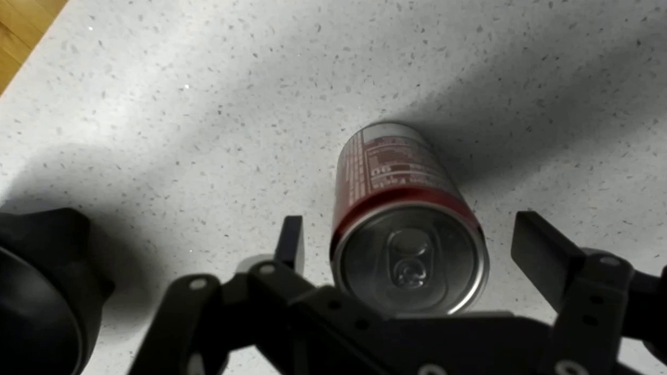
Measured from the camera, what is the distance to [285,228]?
0.142m

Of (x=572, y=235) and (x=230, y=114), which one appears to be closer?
(x=230, y=114)

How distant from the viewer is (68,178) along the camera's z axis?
9.20 inches

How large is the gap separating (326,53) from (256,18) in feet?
0.125

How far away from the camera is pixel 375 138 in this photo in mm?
190

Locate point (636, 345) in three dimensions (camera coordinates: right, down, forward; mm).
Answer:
(209, 109, 270)

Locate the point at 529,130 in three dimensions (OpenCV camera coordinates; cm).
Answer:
(10.6, -3.1, 21.3)

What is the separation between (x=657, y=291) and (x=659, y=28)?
0.486ft

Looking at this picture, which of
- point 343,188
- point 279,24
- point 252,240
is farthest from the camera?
point 252,240

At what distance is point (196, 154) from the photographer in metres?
0.224

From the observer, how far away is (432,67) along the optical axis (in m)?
0.201

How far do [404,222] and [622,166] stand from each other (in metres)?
0.163

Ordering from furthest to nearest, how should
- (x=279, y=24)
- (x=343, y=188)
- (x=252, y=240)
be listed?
(x=252, y=240) → (x=279, y=24) → (x=343, y=188)

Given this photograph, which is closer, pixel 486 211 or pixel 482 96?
pixel 482 96

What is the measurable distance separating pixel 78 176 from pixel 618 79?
30.2 cm

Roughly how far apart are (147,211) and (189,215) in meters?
0.025

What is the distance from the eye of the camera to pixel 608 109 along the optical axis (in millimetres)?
207

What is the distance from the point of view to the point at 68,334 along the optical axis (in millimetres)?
242

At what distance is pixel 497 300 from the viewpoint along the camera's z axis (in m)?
0.260

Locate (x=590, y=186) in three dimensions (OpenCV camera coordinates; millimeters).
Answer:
(147, -1, 225)

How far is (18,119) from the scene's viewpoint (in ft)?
0.721

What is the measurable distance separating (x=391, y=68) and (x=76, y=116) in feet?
0.572

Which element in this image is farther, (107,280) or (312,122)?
(107,280)
